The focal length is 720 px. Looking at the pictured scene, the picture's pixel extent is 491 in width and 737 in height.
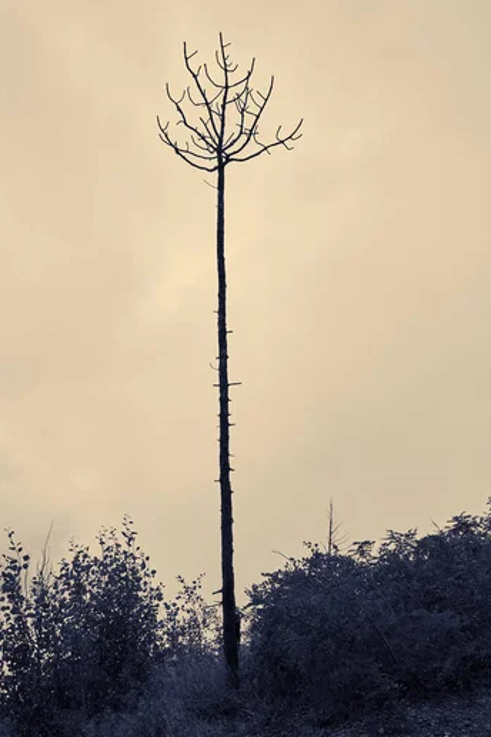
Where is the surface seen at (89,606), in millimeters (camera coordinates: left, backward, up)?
(2921, -13387, -4443)

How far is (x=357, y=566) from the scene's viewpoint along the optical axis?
1222 centimetres

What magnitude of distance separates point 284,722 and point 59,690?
181 inches

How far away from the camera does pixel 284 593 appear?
11.9 m

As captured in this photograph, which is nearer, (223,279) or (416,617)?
(416,617)

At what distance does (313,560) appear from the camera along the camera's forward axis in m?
12.5

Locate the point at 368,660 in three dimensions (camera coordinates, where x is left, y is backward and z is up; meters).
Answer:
(-1.74, -10.17, -4.13)

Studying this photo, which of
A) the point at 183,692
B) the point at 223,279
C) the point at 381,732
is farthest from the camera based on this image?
the point at 223,279

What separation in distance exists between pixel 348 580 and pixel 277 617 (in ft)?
4.23

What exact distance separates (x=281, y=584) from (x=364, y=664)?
235 cm

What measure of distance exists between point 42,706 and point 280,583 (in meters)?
4.58

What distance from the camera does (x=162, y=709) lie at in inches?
433

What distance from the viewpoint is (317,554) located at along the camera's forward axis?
12.7 meters

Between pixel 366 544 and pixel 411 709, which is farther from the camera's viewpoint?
pixel 366 544

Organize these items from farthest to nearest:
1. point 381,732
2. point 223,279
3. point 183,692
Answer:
1. point 223,279
2. point 183,692
3. point 381,732

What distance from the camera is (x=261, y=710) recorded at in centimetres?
1067

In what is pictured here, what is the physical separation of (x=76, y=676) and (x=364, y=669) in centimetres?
557

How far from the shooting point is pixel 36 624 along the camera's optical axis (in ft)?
41.4

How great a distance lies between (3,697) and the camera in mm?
12392

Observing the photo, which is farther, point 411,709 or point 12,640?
point 12,640

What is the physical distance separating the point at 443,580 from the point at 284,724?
3.30 meters

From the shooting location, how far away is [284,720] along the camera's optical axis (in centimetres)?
1028

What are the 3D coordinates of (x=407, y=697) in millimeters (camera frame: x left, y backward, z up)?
(-2261, -10059, -4596)
